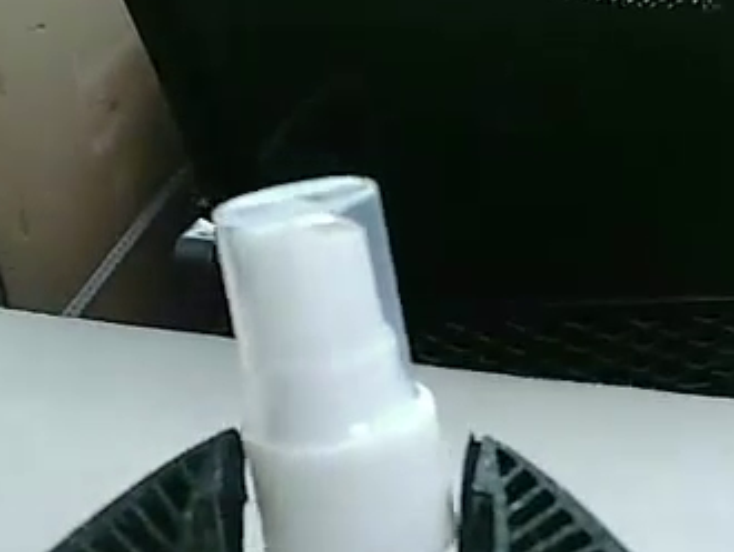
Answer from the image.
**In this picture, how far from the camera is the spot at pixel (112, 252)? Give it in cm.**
129.3 cm

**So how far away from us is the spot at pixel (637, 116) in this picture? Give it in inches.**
18.0 in

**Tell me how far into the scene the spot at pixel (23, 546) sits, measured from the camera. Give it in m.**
0.355 m

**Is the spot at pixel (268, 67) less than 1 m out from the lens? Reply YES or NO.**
YES

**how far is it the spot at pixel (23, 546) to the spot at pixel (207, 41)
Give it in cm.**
25.2 cm

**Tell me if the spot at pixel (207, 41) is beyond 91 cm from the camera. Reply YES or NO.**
NO

